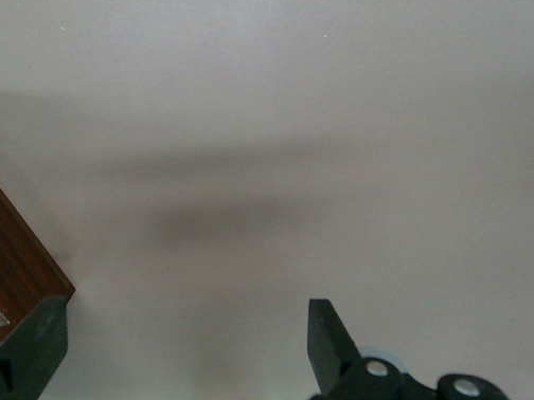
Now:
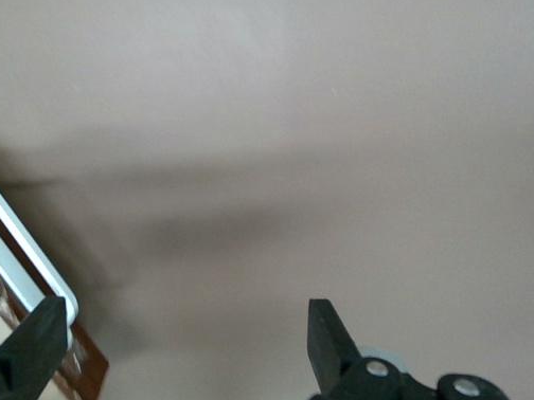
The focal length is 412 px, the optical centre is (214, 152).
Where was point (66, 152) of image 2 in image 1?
[50, 93]
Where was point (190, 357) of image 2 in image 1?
[175, 300]
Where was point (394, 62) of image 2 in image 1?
[386, 3]
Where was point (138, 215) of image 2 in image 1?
[123, 157]
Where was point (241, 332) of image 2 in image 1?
[225, 277]
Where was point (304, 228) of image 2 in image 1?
[290, 173]
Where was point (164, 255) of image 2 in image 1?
[150, 199]
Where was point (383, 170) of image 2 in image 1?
[371, 116]
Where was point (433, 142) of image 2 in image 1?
[424, 87]
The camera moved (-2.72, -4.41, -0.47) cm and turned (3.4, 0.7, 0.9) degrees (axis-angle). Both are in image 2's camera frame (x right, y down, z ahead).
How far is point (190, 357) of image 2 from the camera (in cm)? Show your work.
Same point in image 1: (175, 300)
Lens distortion: small
Without the rotation = (175, 300) rotated by (-3.4, -0.7, -0.9) degrees = (172, 329)
Shift in y = 329 − 357 = -28 px
Pixels from centre = 329 − 152 = 177 px
Depth = (focal length × move down − pixels from centre × move ahead) ÷ shift = (412 × (-4.41) − 177 × (-0.47)) ÷ (-28) = (-1816.92 − (-83.19)) ÷ (-28) = -1733.73 ÷ (-28) = 61.9 cm
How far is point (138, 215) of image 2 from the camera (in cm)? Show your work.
Same point in image 1: (123, 157)
Lens distortion: small
Without the rotation = (123, 157) rotated by (-3.4, -0.7, -0.9) degrees = (118, 183)
Shift in y = 183 − 215 = -32 px
Pixels from centre = 183 − 152 = 31 px
Depth = (focal length × move down − pixels from centre × move ahead) ÷ shift = (412 × (-4.41) − 31 × (-0.47)) ÷ (-32) = (-1816.92 − (-14.57)) ÷ (-32) = -1802.35 ÷ (-32) = 56.3 cm
